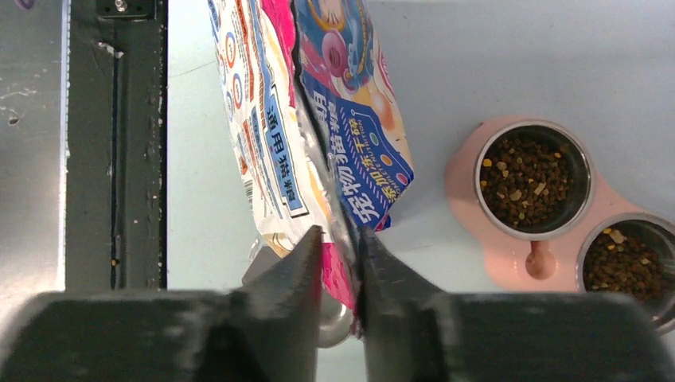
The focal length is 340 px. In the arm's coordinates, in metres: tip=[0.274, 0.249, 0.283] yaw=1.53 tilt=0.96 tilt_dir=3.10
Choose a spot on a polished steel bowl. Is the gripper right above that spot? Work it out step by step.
Polished steel bowl: pixel (542, 130)
Going straight down, the gripper lands at: (342, 222)
Error right in the image ~ 0.226 m
Error up in the image ~ 0.101 m
Image right, in the arm's axes = (cos(yaw), sin(yaw)) = (cos(1.53), sin(1.53)) = (0.041, 0.999)
Image up, in the arm's axes = (-sin(yaw), cos(yaw)) = (-0.999, 0.041)
Move = error right * image right + error up * image up = 0.226 * (0.041, 0.999) + 0.101 * (-0.999, 0.041) = (-0.092, 0.230) m
Target = tip + move = (0.274, 0.249) + (-0.092, 0.230) = (0.182, 0.479) m
Distance to move = sqrt((-0.092)**2 + 0.230**2) = 0.248 m
Lined up (within 0.02 m)? 0.248 >= 0.02, so no
